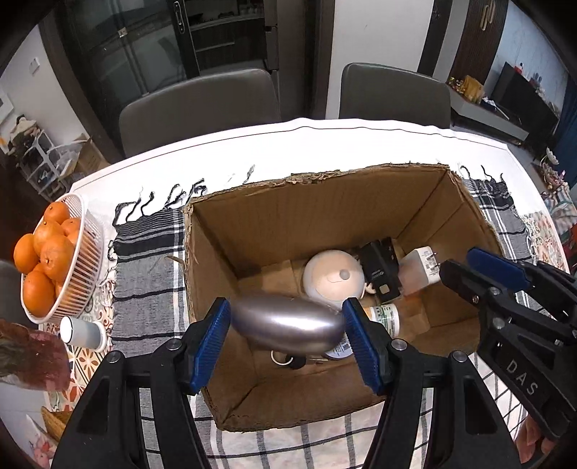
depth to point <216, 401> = 9 cm.
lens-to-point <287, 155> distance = 37 cm.
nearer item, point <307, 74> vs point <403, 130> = Point <403, 130>.
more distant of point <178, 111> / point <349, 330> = Point <178, 111>.
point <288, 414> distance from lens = 10 cm.
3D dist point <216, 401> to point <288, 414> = 4 cm.
